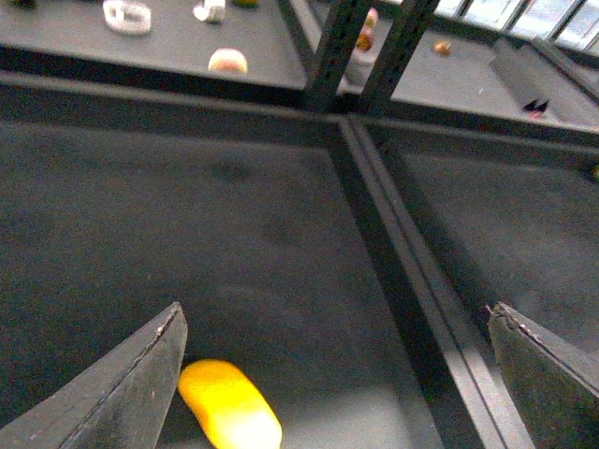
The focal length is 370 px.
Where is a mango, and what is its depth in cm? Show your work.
Location: (228, 404)
Edges: (201, 427), (259, 391)
Apparent size = sqrt((259 - 201)**2 + (427 - 391)**2) = 68 px
Real size ~ 6.2 cm
Distance = focal length * real size / apparent size = 370 * 6.2 / 68 = 33.7 cm
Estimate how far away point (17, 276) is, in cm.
42.7
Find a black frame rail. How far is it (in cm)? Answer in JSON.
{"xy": [392, 252], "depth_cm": 54.2}
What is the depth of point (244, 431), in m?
0.338
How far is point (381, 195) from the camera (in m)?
0.602
